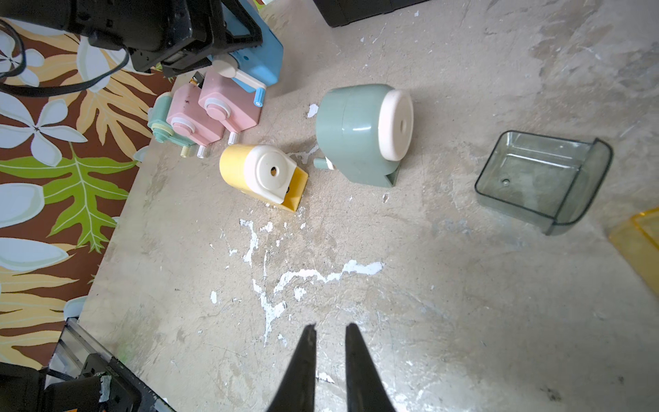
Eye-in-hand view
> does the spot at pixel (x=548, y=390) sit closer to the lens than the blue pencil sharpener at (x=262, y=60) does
yes
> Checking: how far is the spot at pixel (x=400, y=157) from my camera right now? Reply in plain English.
The camera sees the spot at pixel (x=400, y=157) at a depth of 18.3 centimetres.
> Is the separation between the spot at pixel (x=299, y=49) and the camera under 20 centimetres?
no
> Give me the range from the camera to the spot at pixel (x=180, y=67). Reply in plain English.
From where the picture was taken, the spot at pixel (x=180, y=67) is about 22.3 centimetres away.
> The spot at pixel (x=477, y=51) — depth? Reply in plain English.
The spot at pixel (x=477, y=51) appears at a camera distance of 22.7 centimetres.
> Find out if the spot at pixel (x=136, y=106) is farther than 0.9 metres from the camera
no
